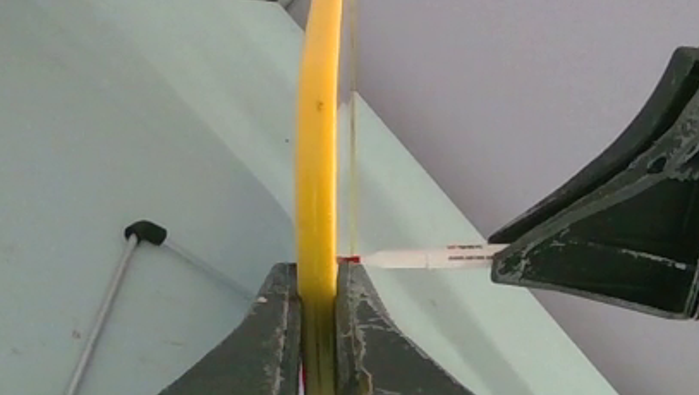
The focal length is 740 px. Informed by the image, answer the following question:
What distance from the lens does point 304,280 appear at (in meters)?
0.122

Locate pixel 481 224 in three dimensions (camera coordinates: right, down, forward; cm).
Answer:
(15.9, 3.2, 89.9)

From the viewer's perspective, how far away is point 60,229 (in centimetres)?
38.7

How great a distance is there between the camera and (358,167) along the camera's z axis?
29.47 inches

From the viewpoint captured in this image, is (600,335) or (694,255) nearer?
(694,255)

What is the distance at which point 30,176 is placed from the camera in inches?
15.59

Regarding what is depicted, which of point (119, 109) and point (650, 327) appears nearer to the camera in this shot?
point (119, 109)

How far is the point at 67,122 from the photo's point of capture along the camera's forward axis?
452 mm

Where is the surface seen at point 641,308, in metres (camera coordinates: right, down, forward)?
(0.123, 0.047, 0.316)

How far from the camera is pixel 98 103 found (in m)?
0.490

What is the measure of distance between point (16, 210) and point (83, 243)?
38mm

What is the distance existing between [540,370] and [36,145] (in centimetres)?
51.7

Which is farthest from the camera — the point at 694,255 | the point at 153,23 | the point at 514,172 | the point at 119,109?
the point at 514,172

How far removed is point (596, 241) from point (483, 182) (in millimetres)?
581

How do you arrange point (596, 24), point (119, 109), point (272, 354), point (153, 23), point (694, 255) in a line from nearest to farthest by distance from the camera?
point (272, 354) → point (694, 255) → point (119, 109) → point (153, 23) → point (596, 24)

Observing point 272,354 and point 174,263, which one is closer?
point 272,354

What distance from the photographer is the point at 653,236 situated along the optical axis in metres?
0.310

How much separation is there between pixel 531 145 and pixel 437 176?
120 mm

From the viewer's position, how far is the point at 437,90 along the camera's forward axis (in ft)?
2.923

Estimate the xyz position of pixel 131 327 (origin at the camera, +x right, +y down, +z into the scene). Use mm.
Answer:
(-112, 66, 377)

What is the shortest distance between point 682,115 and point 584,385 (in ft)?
1.808

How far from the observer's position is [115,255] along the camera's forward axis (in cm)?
40.4

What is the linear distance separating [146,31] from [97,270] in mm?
285
